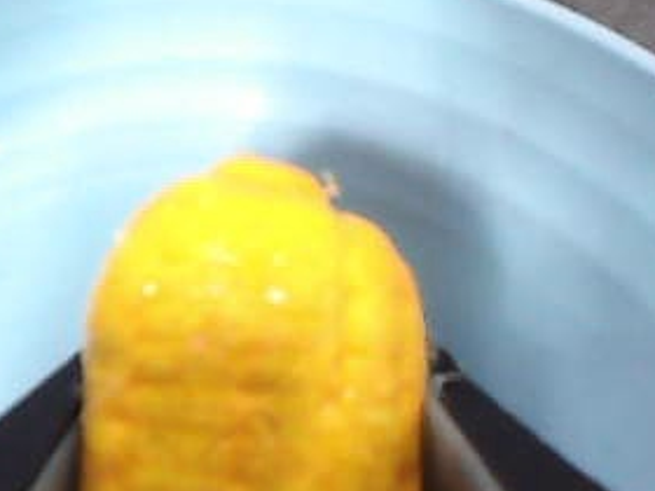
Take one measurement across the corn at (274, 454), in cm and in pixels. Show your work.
True size ≈ 3.4 cm
Endpoints: (85, 439), (420, 467)
Size in pixels = √((420 − 85)² + (467 − 439)²) = 336 px
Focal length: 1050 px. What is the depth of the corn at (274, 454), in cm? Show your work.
Distance = focal length × true size ÷ size in pixels = 1050 × 3.4 ÷ 336 = 10.6 cm
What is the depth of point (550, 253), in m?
0.135
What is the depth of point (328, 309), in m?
0.105
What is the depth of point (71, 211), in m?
0.146
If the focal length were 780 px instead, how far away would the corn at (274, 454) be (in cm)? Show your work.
Distance = focal length × true size ÷ size in pixels = 780 × 3.4 ÷ 336 = 7.9 cm
